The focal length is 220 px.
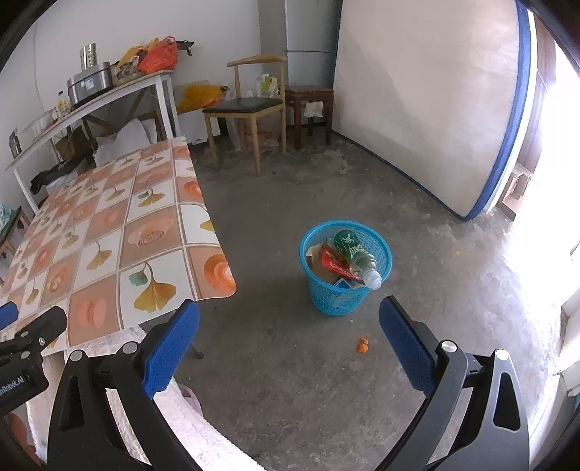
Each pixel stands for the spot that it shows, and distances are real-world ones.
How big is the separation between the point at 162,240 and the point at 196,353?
48.4 centimetres

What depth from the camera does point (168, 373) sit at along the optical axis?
67mm

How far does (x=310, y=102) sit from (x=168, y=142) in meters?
1.169

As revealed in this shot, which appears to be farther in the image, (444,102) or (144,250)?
(444,102)

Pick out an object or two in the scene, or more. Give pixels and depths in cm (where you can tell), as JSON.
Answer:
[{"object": "white shelf table", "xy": [108, 97]}, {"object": "blue plastic basket", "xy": [339, 302], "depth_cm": 58.4}, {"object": "stool", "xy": [308, 97], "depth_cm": 130.3}, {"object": "red wrapper", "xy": [335, 264], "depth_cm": 55.4}, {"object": "green bottle", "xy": [355, 255], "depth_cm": 52.4}, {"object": "small orange scrap", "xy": [361, 345], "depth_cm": 57.4}]

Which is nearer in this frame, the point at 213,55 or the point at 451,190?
the point at 451,190

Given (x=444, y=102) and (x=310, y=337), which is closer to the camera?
(x=310, y=337)

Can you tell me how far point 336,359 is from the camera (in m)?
0.555

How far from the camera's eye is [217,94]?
1.786 m

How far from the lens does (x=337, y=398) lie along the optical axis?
18.45 inches

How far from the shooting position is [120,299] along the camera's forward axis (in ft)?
0.593

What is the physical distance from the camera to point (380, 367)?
0.522 meters

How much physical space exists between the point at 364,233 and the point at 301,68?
1.741 m

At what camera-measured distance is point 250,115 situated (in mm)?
1049

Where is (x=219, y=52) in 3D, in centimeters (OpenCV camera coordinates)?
(-69.3, -190.2, 162.0)

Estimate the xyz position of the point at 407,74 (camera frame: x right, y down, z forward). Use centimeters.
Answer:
(76.6, -103.8, 97.3)

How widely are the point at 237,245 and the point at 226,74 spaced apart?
6.685 ft

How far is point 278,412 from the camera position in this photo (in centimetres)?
44.5
